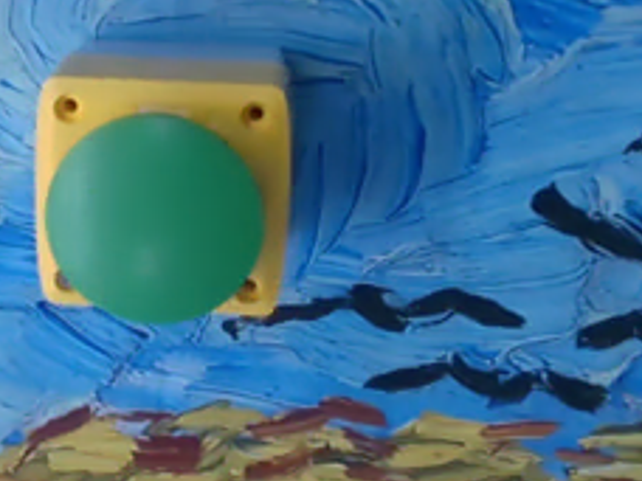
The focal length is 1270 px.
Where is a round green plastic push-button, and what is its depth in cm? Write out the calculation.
Location: (153, 206)
Edge pixels: (57, 170), (251, 267)
Apparent size = √((251 - 57)² + (267 - 170)²) = 217 px
True size ≈ 5.9 cm
Depth = focal length × true size / apparent size = 1270 × 5.9 / 217 = 34.5 cm
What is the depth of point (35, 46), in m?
0.423
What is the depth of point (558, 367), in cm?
43.3
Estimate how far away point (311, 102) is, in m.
0.418
